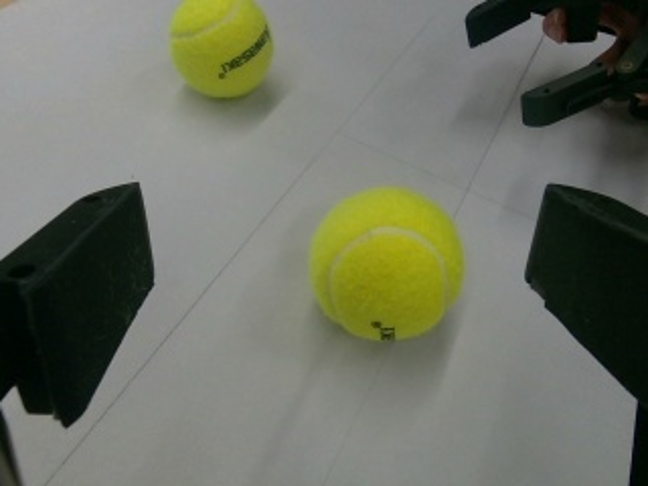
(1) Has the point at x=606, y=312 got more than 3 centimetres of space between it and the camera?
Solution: yep
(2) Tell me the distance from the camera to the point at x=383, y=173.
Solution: roughly 27.7 centimetres
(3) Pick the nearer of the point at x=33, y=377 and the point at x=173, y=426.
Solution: the point at x=33, y=377
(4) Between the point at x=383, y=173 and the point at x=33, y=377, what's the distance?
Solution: roughly 23.6 centimetres
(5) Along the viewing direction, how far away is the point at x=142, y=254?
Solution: roughly 9.3 centimetres
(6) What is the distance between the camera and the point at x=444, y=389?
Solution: roughly 19.8 centimetres
